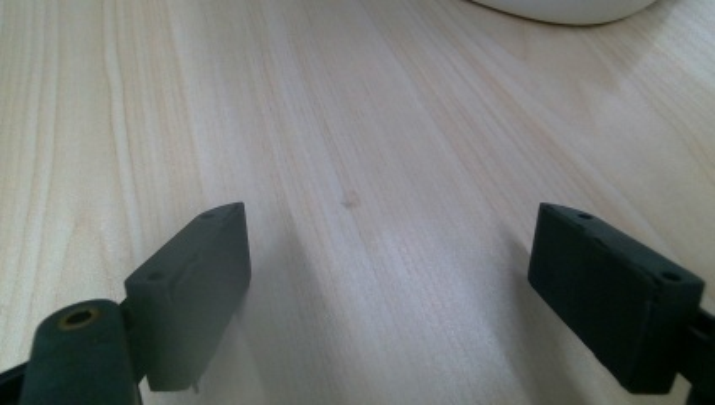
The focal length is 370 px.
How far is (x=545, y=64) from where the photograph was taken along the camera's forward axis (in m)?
0.143

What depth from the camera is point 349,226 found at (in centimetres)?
11.0

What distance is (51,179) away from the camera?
0.388 ft

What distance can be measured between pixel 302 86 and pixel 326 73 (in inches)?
0.44

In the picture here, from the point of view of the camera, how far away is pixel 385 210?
0.112 m

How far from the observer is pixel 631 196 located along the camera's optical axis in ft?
0.376

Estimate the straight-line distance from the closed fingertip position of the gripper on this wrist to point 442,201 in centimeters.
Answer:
1.9

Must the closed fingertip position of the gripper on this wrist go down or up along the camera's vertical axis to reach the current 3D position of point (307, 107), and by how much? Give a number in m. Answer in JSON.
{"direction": "up", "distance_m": 0.041}

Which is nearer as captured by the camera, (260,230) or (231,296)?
(231,296)

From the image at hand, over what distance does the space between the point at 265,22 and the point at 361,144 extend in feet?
0.254

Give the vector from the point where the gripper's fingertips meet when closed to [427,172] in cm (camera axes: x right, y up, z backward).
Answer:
(1.4, 1.6, -0.7)

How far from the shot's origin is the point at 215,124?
5.09 inches

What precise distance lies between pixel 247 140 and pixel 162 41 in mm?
68

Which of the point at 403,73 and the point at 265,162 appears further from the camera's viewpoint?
the point at 403,73

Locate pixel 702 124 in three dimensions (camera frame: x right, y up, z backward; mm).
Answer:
(122, 27, -128)

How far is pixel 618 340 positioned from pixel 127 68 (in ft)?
0.575

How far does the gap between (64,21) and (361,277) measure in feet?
0.563

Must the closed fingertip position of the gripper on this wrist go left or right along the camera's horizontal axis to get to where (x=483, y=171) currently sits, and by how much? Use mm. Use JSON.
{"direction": "right", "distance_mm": 32}

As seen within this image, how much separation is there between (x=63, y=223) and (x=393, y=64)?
12.4cm

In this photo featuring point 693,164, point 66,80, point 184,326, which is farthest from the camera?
point 66,80

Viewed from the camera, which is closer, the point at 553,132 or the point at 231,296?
the point at 231,296

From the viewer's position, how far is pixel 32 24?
157mm

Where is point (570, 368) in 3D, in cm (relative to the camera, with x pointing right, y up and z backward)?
(5.3, -4.2, -9.1)

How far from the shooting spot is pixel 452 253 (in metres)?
0.106

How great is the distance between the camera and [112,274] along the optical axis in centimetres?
10.3

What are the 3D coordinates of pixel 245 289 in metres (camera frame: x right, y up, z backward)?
(-0.029, -0.023, -0.095)

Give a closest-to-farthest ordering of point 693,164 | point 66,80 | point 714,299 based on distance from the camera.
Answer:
point 714,299 < point 693,164 < point 66,80
